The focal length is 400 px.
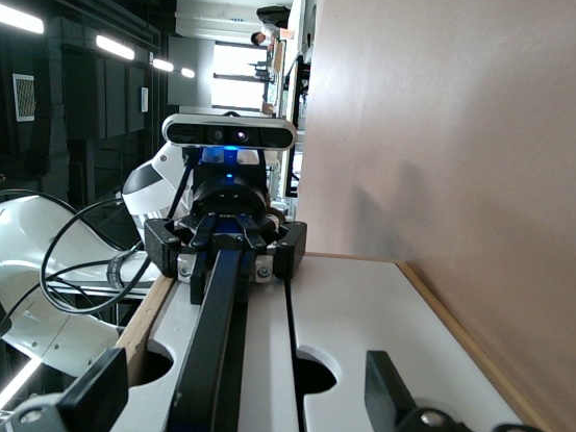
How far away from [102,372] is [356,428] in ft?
0.336

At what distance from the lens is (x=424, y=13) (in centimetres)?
36.8

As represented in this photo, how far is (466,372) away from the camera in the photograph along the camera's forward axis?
211mm

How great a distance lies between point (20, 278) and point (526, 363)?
2.049 ft

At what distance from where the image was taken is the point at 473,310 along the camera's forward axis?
254 mm

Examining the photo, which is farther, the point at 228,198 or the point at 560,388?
the point at 228,198

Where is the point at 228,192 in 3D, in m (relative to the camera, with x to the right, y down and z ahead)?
(-0.049, -0.020, 0.331)

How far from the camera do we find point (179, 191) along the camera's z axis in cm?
36.8

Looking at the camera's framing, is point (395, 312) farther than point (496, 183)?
Yes

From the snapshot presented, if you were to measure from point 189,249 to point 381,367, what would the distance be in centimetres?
17.9

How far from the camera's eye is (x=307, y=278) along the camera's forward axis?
0.308 metres

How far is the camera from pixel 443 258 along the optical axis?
299 millimetres

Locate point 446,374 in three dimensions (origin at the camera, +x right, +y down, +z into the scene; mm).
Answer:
(81, 81, 208)

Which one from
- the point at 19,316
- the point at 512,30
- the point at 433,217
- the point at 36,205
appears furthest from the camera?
the point at 19,316

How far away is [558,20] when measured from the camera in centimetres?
19.7

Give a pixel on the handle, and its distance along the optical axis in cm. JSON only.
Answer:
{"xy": [215, 347], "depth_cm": 15.8}

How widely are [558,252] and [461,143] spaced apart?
120 millimetres

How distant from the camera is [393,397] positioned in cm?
11.7
